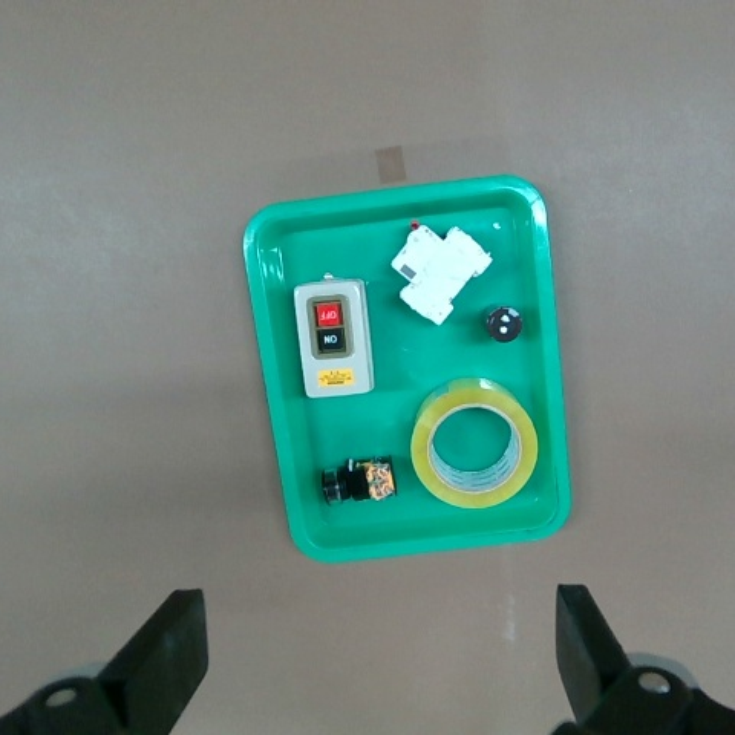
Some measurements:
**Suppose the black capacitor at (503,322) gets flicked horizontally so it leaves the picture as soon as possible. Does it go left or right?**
right

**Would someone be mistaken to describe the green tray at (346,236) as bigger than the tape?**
no

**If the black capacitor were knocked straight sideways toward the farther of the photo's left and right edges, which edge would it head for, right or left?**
left

